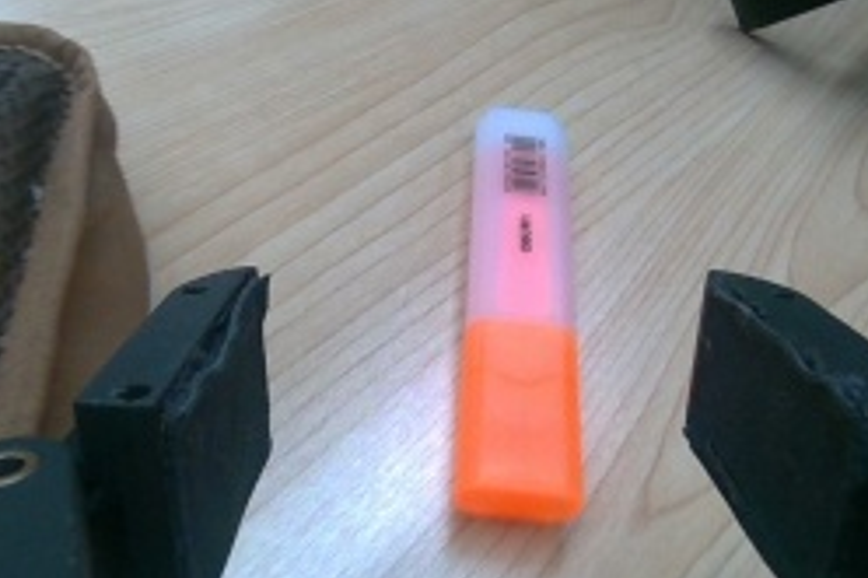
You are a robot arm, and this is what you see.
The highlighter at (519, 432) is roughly 1 inch across.
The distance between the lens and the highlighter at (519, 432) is 6 inches.
